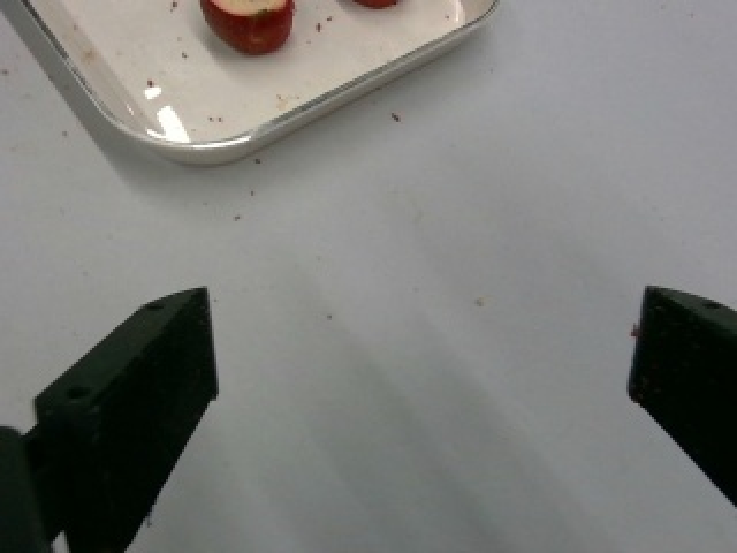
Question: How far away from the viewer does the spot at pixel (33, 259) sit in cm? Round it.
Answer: Close to 14 centimetres.

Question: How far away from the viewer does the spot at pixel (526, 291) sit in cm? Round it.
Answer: Close to 16 centimetres.

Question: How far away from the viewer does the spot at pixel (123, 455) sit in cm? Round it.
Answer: Close to 7 centimetres.

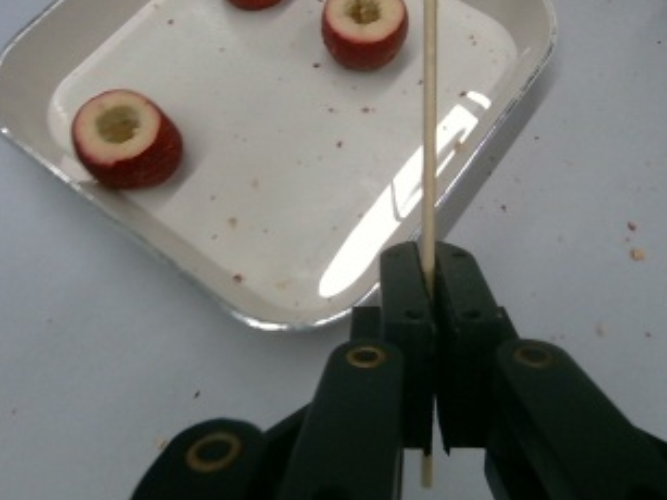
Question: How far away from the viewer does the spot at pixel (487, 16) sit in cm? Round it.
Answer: Close to 17 centimetres.

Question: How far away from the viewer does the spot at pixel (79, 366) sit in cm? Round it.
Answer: Close to 15 centimetres.

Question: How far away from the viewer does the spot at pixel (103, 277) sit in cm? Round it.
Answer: Close to 16 centimetres.

